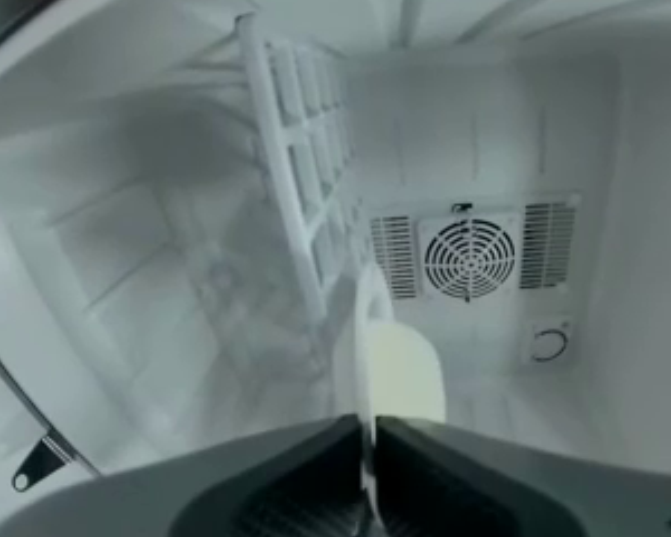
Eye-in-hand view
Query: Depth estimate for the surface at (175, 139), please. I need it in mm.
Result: Approximately 269 mm.
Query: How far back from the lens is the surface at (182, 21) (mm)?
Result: The depth is 72 mm.
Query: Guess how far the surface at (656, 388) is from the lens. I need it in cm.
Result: The camera is 19.1 cm from the surface at (656, 388).
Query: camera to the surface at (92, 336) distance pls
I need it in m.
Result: 0.198 m or so.
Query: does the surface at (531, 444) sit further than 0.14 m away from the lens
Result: yes
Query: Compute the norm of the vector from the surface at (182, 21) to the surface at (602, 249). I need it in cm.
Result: 34.2 cm or so.
